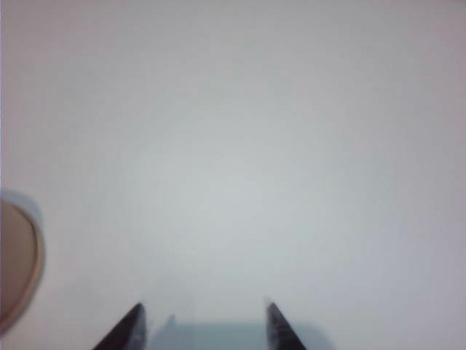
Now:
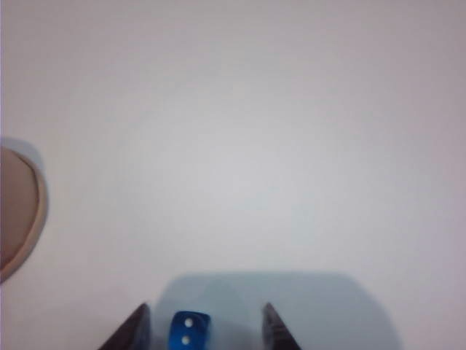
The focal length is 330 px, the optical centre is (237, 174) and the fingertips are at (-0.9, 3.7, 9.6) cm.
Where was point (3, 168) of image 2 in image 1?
[3, 221]
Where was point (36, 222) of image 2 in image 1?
[33, 278]
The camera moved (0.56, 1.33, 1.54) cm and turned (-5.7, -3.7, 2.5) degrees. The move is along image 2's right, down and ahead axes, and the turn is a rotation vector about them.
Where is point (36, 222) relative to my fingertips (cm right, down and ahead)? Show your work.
In image 1: (33, 278)
Lens distortion: small
Corrected for the turn = (33, 278) rotated by (5.7, 3.7, -2.5) degrees = (70, 248)
Parallax in x = 70 - 36 = 34 px
Pixels from centre = 70 - 237 = -167 px
Depth = (focal length * move right - pixels from centre * move ahead) / parallax = (330 * 0.56 - (-167) * 1.54) / 34 = (184.8 - (-257.18)) / 34 = 441.98 / 34 = 13.0 cm
Right of the camera = (x - centre x) * depth / focal length = (36 - 237) * 13.0 / 330 = -7.9 cm
Down from the camera = (y - centre y) * depth / focal length = (222 - 174) * 13.0 / 330 = 1.9 cm
From the fingertips = (right, down, depth) - fingertips = (-7.9, 1.9, 13.0) - (-0.9, 3.7, 9.6) = (-7.0, -1.8, 3.4) cm
Is that point where the fingertips would close? no
